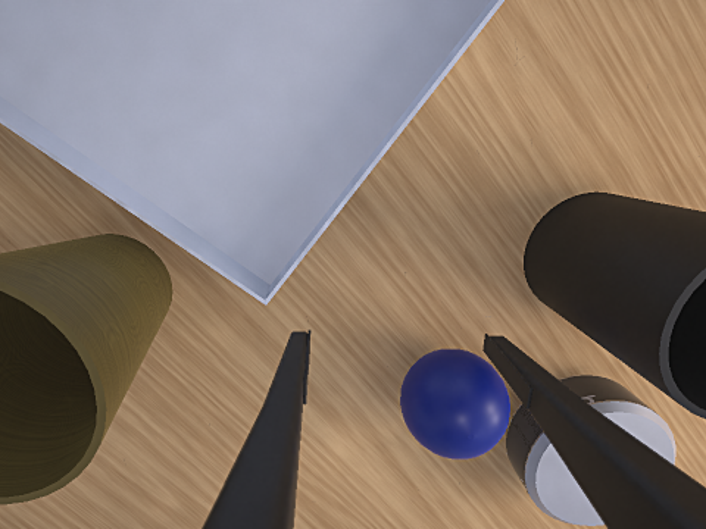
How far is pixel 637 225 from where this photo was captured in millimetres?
181

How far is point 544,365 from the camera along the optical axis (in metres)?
0.27

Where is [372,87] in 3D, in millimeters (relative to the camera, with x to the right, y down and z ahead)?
(9, -87, 211)

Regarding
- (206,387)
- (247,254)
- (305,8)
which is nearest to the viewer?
(305,8)

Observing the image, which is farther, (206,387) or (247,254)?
(206,387)

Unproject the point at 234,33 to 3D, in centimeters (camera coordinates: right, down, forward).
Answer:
(-5.6, -10.9, 19.9)

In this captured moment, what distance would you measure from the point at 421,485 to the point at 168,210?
23.3cm

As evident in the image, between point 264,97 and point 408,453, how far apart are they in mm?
228

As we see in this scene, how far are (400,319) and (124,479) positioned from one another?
20.5cm

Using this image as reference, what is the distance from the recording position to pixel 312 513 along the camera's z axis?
0.29 metres

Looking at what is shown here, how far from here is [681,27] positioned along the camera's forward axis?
218mm

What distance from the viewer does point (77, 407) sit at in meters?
0.18

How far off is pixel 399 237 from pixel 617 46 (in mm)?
140

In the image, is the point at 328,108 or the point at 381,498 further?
the point at 381,498

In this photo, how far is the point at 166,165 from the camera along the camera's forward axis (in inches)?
8.40

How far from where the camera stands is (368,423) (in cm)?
26.9

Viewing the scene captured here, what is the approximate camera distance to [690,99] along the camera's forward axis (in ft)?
0.75

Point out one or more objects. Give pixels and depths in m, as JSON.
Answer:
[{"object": "can", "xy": [549, 468], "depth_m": 0.245}, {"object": "ball", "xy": [455, 403], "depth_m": 0.209}, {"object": "cup", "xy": [2, 366], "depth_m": 0.183}, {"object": "mug", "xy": [646, 284], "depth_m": 0.159}]
